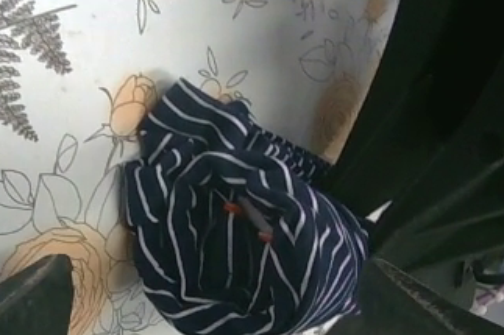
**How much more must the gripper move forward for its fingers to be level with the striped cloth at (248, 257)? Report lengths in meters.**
0.020

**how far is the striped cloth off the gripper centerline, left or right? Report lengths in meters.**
right by 0.010

